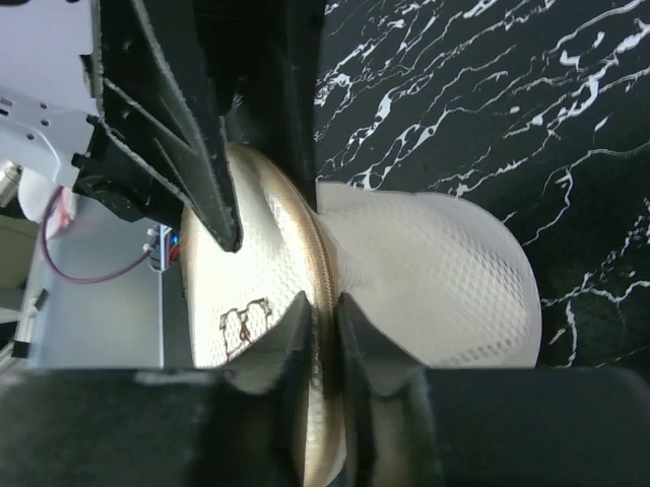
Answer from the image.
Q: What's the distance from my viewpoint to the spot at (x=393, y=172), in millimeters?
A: 341 millimeters.
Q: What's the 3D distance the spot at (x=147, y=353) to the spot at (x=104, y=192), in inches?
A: 7.7 inches.
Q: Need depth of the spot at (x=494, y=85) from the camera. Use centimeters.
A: 31.0 centimeters.
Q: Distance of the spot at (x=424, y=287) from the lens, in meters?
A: 0.177 meters.
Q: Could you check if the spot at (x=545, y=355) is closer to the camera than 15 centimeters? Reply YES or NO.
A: NO.
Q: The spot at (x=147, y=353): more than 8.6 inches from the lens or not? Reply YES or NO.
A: YES.
